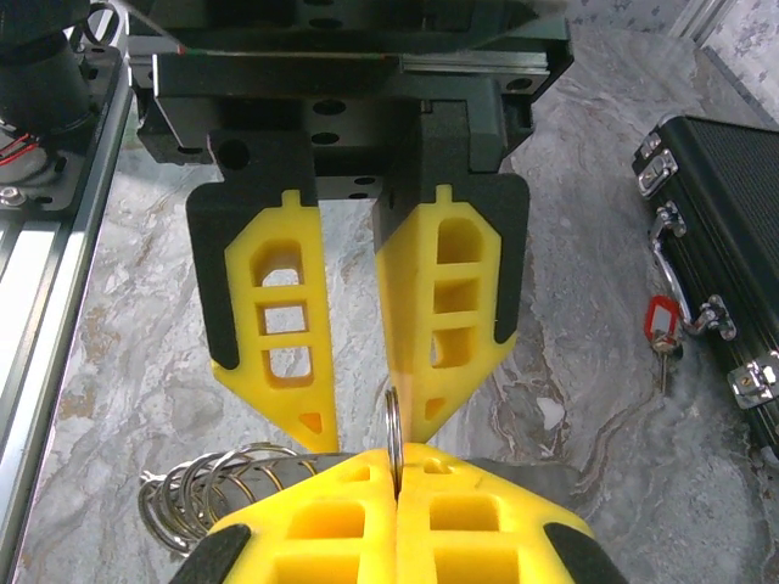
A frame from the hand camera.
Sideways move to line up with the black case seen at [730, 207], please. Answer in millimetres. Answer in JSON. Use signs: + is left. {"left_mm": -257}
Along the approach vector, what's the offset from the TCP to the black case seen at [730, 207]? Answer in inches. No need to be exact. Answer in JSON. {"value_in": 11}
